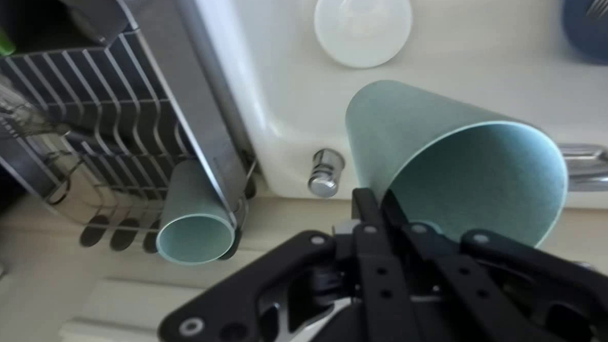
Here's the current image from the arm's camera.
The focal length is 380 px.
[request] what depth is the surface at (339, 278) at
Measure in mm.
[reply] The surface at (339, 278) sits about 123 millimetres away.
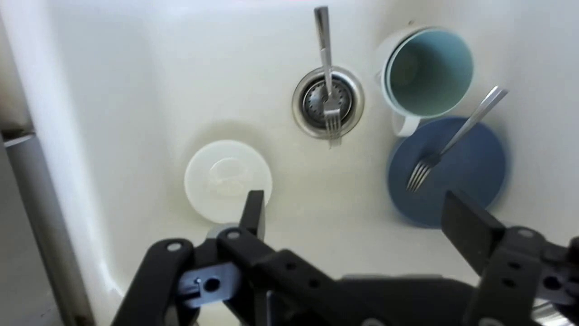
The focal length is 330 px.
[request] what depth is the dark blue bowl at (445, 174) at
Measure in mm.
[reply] The dark blue bowl at (445, 174) sits about 549 millimetres away.
